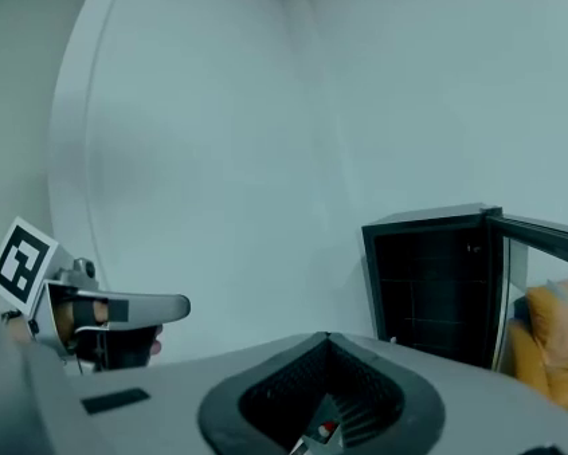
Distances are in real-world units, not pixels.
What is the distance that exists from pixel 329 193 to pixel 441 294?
694 millimetres

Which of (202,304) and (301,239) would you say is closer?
(202,304)

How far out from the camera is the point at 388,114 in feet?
2.42

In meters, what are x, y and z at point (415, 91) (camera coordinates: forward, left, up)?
(0.638, -0.513, 0.581)

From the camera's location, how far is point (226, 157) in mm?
707

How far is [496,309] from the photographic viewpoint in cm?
28.7

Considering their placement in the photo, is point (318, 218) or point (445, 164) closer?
point (445, 164)

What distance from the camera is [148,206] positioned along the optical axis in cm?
53.5

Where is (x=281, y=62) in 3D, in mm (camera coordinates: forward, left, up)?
(924, 53, 869)

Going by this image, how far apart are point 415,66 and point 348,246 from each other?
887 mm

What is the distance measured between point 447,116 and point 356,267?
0.80 m

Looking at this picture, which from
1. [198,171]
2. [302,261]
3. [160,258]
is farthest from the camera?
[302,261]

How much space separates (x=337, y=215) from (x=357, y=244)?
7.00 inches

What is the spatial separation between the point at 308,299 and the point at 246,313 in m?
0.31

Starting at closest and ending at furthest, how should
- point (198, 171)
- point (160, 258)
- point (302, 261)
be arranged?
point (160, 258) < point (198, 171) < point (302, 261)

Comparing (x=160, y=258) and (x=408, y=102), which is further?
(x=408, y=102)

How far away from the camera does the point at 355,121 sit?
2.778 ft

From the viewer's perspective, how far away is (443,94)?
0.56 m

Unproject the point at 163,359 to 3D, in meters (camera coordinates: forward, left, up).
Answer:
(0.489, 0.357, -0.357)

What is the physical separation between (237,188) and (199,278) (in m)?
0.32

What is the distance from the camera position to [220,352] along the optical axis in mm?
600

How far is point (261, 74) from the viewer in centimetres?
83.3

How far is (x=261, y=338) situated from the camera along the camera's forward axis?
0.70 m
